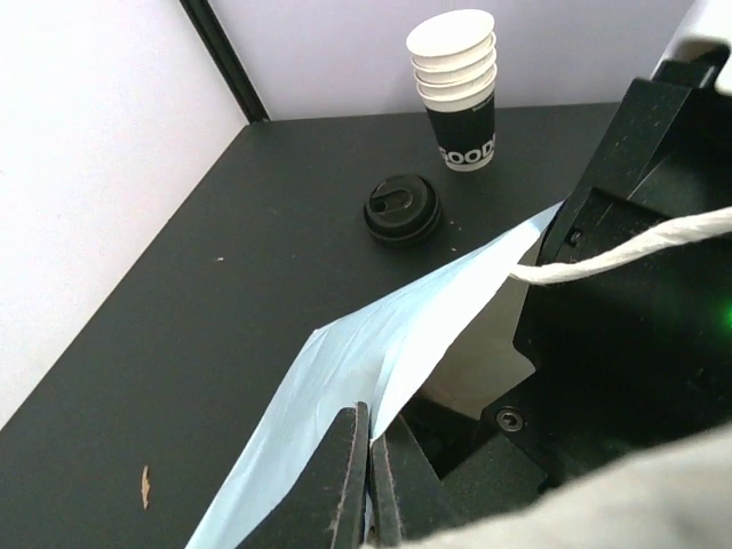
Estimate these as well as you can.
Question: open gripper how much for the black lid? Answer 'unknown' if you can't see it.
Answer: approx. 8.3 centimetres

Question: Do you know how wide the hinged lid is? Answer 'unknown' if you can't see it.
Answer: unknown

